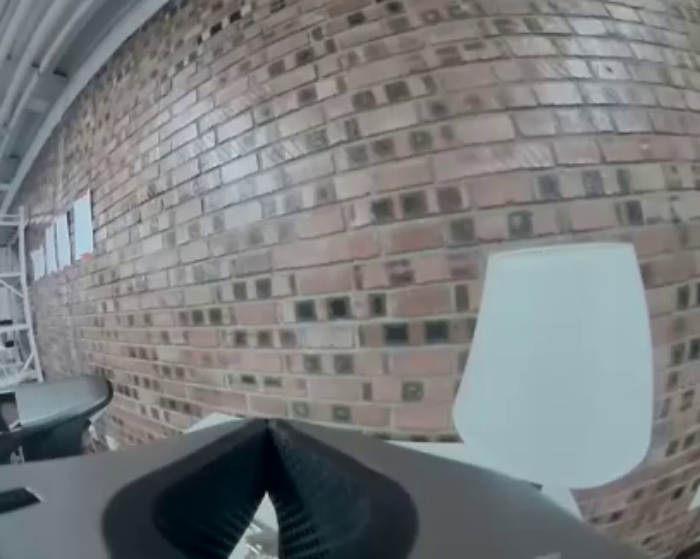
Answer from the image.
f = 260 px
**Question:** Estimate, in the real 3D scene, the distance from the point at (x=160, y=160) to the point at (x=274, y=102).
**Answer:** Just about 40.7 centimeters.

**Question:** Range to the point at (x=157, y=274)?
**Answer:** 63.4 centimeters or so.

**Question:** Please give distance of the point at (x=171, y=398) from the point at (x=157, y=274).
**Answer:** Around 41.5 centimeters, point to point.

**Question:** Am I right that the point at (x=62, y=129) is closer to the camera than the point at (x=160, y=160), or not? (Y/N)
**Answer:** N

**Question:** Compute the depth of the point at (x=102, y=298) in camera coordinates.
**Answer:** The depth is 71.2 centimeters.

